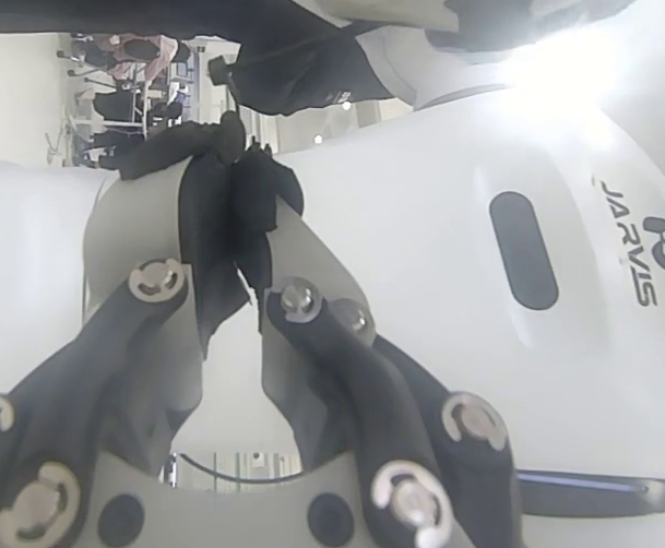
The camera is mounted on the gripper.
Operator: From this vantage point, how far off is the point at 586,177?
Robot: 0.319 m
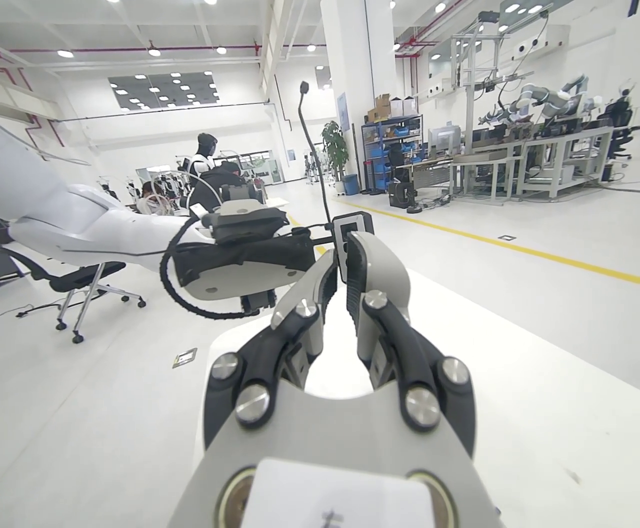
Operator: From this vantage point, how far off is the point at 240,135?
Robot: 6.475 m
